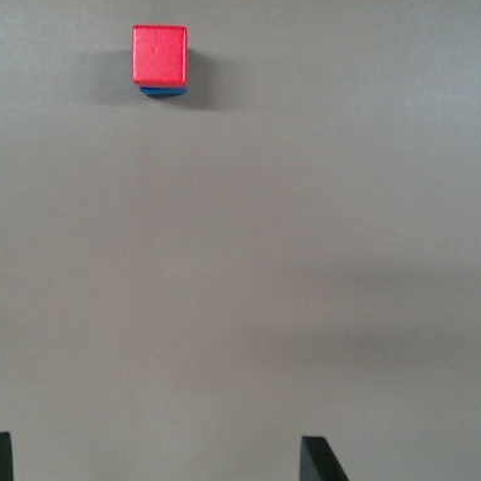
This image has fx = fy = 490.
To center the red block on the tool axis, the gripper moves 18 mm left and 225 mm up.
For the fingertips to be even with the red block, the arm must advance 320 mm.
